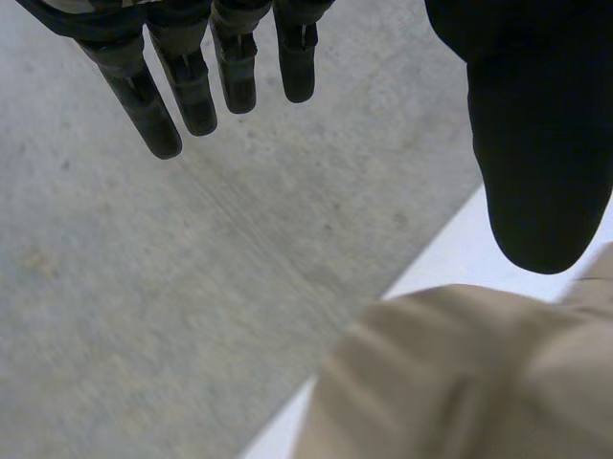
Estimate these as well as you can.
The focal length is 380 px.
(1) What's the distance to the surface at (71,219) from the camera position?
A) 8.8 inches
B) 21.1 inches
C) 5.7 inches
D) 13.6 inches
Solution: B) 21.1 inches
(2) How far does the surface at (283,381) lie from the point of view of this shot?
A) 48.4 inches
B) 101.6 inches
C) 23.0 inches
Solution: C) 23.0 inches
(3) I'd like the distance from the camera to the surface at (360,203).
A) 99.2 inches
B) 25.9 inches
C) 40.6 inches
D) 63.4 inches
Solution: B) 25.9 inches
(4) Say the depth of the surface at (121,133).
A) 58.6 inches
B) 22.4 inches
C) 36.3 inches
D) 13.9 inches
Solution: B) 22.4 inches
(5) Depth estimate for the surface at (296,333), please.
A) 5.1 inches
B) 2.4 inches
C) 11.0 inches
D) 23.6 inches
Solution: D) 23.6 inches
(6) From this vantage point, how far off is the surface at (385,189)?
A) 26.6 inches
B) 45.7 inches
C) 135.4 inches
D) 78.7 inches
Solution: A) 26.6 inches
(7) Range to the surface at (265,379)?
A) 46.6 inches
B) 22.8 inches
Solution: B) 22.8 inches
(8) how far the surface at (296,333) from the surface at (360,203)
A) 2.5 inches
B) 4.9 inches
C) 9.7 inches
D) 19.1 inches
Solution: C) 9.7 inches
